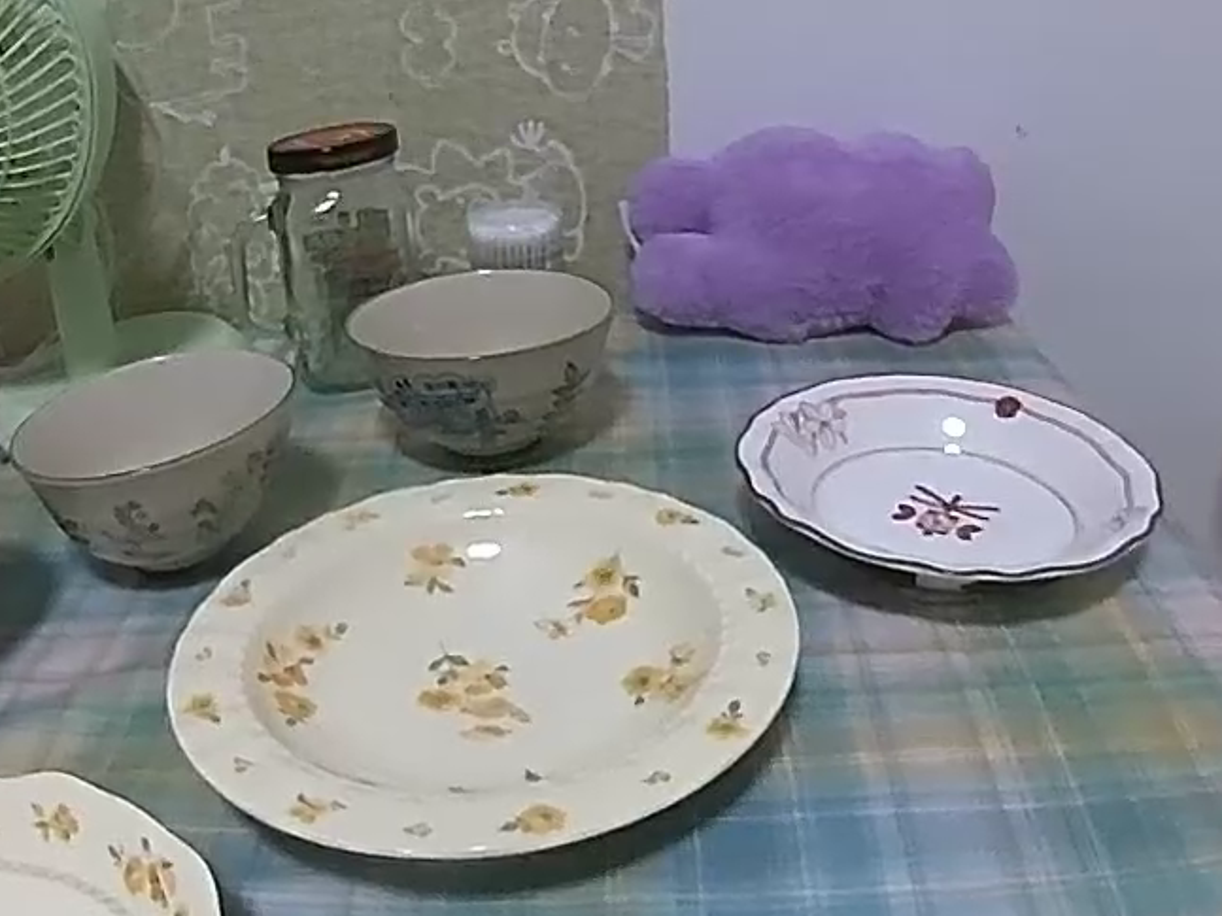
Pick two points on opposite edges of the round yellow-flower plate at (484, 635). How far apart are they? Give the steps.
Actual size ≈ 20.5 cm
Opposite edges: (170, 668), (796, 668)
Size in pixels = 796 − 170 = 626 px
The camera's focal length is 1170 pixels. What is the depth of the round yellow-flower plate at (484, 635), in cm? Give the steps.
Depth = focal length × actual size ÷ size in pixels = 1170 × 20.5 ÷ 626 = 38.3 cm
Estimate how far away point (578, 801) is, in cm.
31.1
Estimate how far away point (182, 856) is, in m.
0.289
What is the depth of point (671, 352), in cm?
65.7
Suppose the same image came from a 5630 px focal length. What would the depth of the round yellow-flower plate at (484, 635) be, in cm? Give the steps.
Depth = focal length × actual size ÷ size in pixels = 5630 × 20.5 ÷ 626 = 184.4 cm
